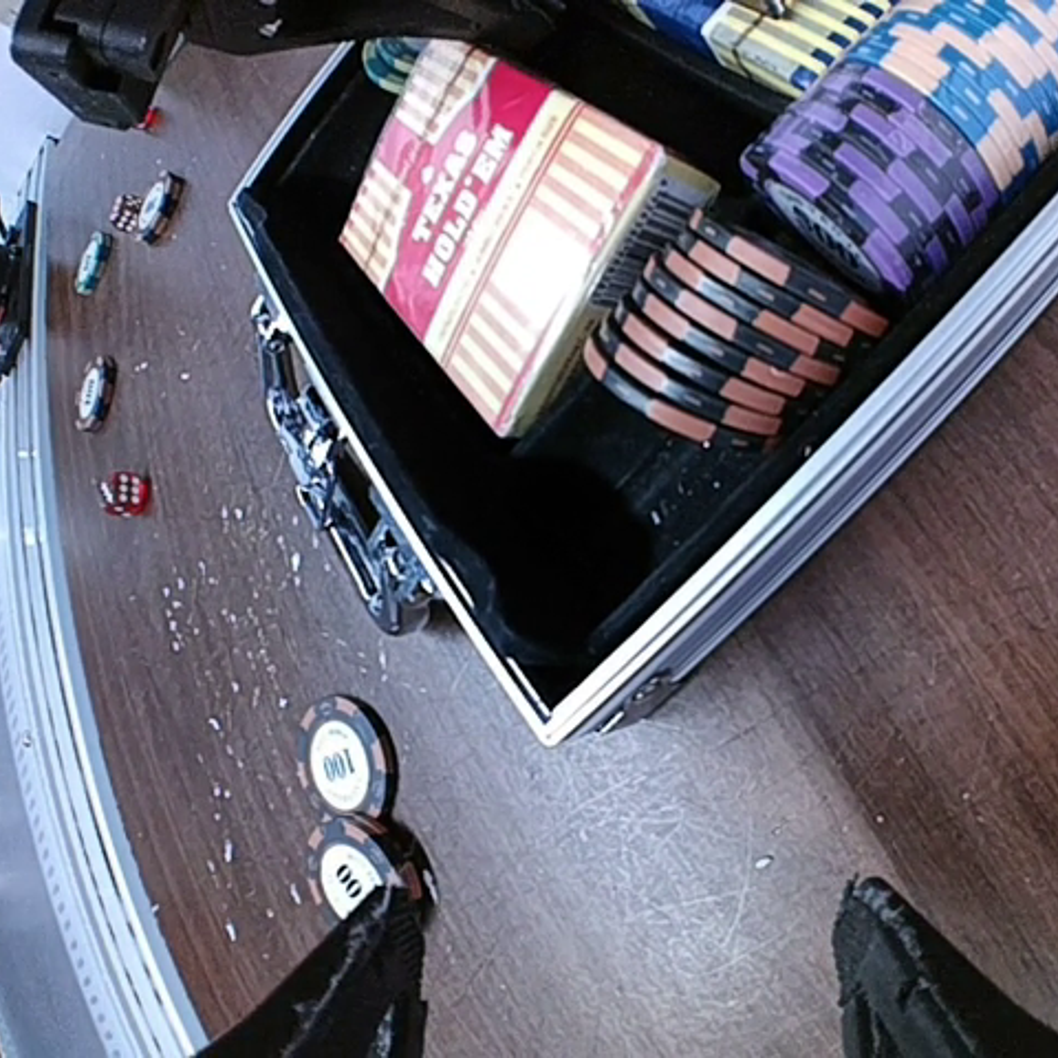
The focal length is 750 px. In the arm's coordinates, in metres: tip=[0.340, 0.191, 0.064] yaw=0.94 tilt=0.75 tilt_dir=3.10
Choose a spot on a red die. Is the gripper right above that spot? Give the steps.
Red die: pixel (124, 490)
Going straight down, the gripper lands at: (753, 841)
Gap right in the image: about -0.263 m
Gap up in the image: about 0.105 m
Image right, in the arm's axes = (cos(yaw), sin(yaw)) = (cos(0.94), sin(0.94)) = (0.590, 0.808)
Image up, in the arm's axes = (-sin(yaw), cos(yaw)) = (-0.808, 0.590)
Move = gap right * image right + gap up * image up = -0.263 * (0.590, 0.808) + 0.105 * (-0.808, 0.590) = (-0.240, -0.151) m
Goal = tip + move = (0.340, 0.191) + (-0.240, -0.151) = (0.100, 0.040) m
Length of the move = sqrt((-0.240)^2 + (-0.151)^2) = 0.284 m
Lined up (within 0.02 m)? 0.284 >= 0.02, so no
